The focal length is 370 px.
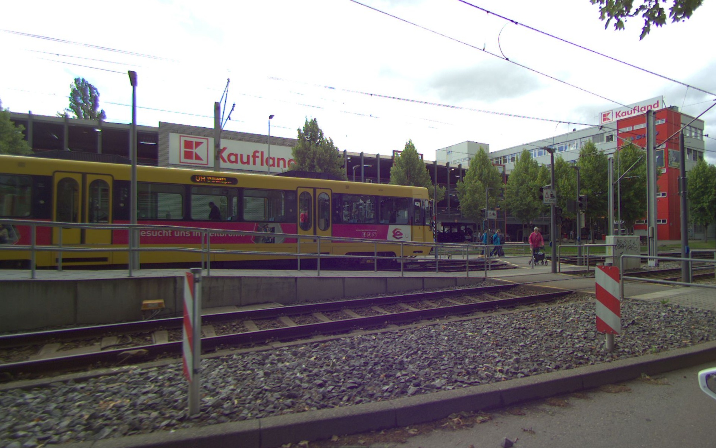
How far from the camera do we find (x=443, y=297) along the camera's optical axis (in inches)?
336

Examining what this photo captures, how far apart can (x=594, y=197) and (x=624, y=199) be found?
356 cm

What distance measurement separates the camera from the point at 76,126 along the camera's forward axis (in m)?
33.3

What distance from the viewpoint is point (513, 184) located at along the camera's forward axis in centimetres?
4761

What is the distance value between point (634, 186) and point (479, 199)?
23102 millimetres

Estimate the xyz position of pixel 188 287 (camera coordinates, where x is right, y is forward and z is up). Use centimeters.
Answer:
(-330, 705, -112)

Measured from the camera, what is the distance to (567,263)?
1598 cm

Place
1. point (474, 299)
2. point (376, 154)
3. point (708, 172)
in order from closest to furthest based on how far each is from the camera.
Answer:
1. point (474, 299)
2. point (376, 154)
3. point (708, 172)

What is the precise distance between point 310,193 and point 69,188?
820 centimetres

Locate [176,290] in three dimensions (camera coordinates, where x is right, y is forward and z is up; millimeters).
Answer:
(-3502, 6998, -1171)

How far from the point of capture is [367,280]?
29.7ft

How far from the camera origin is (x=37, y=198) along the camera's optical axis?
34.0 feet

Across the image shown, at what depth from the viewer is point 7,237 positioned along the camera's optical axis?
10.0 m

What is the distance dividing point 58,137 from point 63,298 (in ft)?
135

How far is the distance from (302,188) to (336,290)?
20.7 feet

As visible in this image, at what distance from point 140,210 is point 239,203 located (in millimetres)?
3015

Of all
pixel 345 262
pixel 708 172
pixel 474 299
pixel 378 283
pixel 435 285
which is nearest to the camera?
pixel 474 299

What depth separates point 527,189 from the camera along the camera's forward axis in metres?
45.8

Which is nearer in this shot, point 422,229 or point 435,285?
point 435,285

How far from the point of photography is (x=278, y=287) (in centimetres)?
797

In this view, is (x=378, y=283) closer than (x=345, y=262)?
Yes

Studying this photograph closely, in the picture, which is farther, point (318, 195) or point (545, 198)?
point (318, 195)

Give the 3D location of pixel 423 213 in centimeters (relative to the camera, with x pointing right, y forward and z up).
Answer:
(285, 1674, 58)
